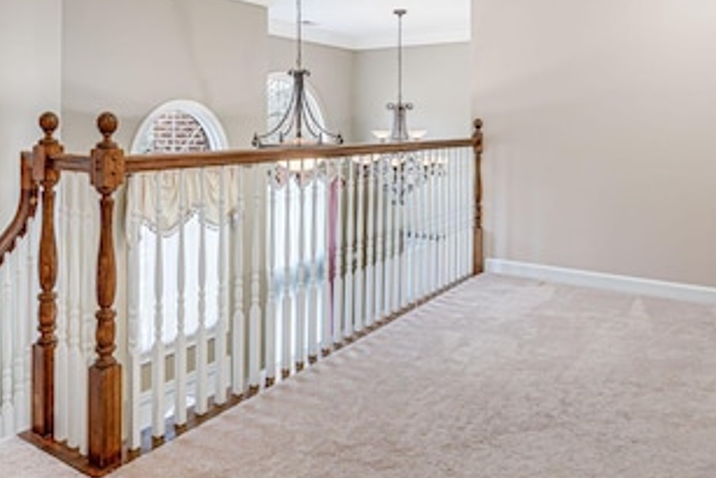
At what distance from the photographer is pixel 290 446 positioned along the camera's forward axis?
2.27m

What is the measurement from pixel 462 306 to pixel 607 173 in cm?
128

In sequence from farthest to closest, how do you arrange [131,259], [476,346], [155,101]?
[155,101]
[476,346]
[131,259]

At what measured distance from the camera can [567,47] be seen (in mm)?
4030

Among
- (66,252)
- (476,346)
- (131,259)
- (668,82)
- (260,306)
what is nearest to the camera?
(131,259)

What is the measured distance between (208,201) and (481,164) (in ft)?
8.22

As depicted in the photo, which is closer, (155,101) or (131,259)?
(131,259)

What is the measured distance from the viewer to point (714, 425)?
2.40 meters

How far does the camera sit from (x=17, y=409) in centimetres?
238

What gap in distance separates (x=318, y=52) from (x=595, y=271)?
4975mm

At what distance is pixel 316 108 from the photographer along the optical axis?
790 cm

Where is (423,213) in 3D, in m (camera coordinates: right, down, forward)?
(0.40, -0.18, 3.94)

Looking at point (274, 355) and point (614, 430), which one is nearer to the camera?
point (614, 430)

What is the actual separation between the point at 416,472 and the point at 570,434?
605mm

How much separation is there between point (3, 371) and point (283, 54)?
565cm

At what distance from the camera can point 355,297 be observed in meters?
3.31

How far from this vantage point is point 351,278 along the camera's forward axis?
129 inches

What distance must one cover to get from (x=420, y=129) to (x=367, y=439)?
6151 mm

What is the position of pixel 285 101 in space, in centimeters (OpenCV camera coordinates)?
(-90, -175, 774)

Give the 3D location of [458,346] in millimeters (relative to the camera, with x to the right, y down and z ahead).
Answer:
(483, 493, 3187)

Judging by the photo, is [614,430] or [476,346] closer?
[614,430]

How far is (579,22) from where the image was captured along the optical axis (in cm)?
396

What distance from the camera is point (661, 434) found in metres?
2.34
